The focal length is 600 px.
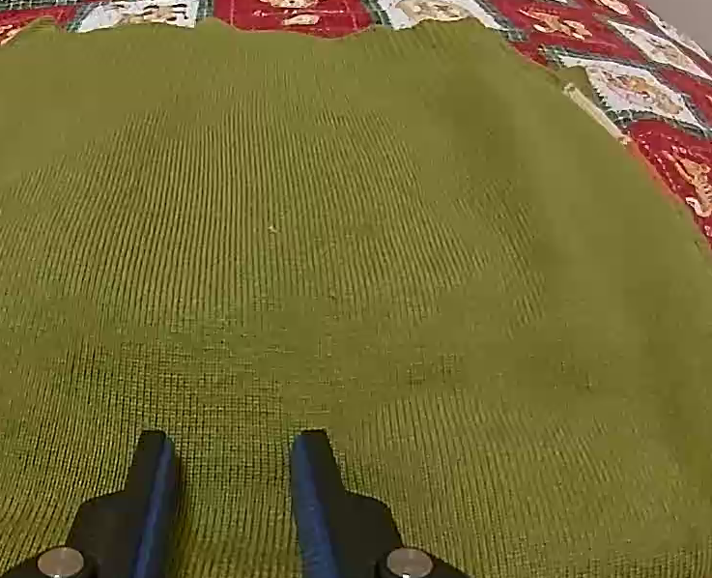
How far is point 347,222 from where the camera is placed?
0.170 metres

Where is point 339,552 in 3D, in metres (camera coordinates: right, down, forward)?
(-0.001, 0.038, 0.081)

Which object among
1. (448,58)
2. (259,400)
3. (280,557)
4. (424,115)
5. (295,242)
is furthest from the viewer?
(448,58)

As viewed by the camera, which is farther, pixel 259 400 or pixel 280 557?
pixel 259 400

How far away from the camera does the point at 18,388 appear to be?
12.1 cm

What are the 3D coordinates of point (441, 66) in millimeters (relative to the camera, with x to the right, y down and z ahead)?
(40, -93, 240)

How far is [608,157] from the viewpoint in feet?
0.635

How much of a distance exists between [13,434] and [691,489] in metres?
0.153

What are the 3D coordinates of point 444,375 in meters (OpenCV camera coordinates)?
(0.021, 0.019, 0.135)

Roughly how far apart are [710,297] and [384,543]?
127 millimetres

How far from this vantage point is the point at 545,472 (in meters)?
0.118

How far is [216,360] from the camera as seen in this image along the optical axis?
5.24 inches

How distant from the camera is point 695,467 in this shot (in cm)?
11.9

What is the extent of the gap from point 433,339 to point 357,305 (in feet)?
0.068

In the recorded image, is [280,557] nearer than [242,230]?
Yes

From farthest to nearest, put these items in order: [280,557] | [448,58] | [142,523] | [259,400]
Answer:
[448,58], [259,400], [280,557], [142,523]

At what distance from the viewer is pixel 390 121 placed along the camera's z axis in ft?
0.696

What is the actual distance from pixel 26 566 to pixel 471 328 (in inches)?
4.34

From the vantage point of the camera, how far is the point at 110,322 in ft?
0.449

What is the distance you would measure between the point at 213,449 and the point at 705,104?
0.365 meters

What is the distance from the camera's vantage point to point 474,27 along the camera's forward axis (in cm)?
26.9

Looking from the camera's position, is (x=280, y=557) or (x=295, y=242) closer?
(x=280, y=557)

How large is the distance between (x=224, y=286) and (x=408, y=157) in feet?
0.266
